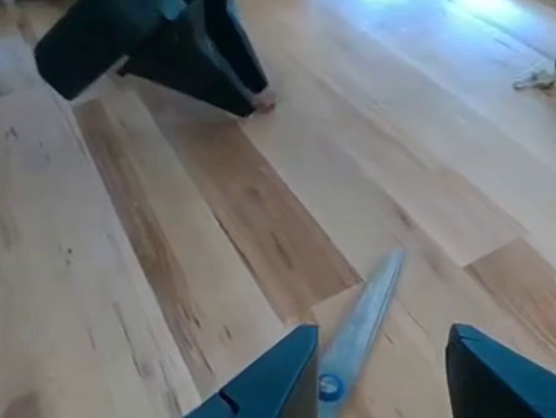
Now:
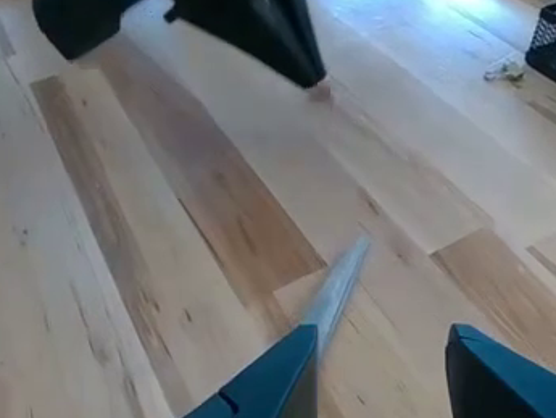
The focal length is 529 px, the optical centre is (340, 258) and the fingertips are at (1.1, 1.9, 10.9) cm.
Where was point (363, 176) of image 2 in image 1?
[395, 189]
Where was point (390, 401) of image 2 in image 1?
[429, 414]
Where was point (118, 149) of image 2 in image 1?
[155, 168]
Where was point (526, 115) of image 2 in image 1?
out of view
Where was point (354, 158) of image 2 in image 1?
[385, 172]
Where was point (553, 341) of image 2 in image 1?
out of view
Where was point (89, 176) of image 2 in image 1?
[128, 196]
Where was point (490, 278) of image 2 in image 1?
[526, 290]
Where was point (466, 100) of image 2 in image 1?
[496, 110]
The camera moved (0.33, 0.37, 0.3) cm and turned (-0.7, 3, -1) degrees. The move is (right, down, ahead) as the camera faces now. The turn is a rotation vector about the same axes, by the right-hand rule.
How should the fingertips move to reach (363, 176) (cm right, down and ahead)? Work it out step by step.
Match in image 1: (395, 189)
Lens distortion: small
With the camera's turn undone = (395, 189) rotated by (0.7, -3, 1) degrees = (368, 183)
Parallax in y = 183 - 176 = 7 px, too small to triangulate
Estimated depth ≈ 28.7 cm
Right of the camera = (x - centre x) · depth / focal length = (363 - 340) · 28.7 / 529 = 1.2 cm
Down from the camera = (y - centre y) · depth / focal length = (176 - 258) · 28.7 / 529 = -4.4 cm
From the fingertips = (right, down, depth) - fingertips = (1.2, -4.4, 28.7) - (1.1, 1.9, 10.9) = (0.1, -6.3, 17.8) cm
Between the fingers? no
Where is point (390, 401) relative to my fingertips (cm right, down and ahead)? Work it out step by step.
Match in image 1: (429, 414)
Lens distortion: small
With the camera's turn undone = (429, 414) rotated by (0.7, -3, 1) degrees = (398, 407)
Parallax in x = 398 - 390 = 8 px, too small to triangulate
Estimated depth ≈ 20.3 cm
Right of the camera = (x - centre x) · depth / focal length = (390 - 340) · 20.3 / 529 = 1.9 cm
Down from the camera = (y - centre y) · depth / focal length = (401 - 258) · 20.3 / 529 = 5.5 cm
From the fingertips = (right, down, depth) - fingertips = (1.9, 5.5, 20.3) - (1.1, 1.9, 10.9) = (0.8, 3.6, 9.4) cm
Between the fingers? no
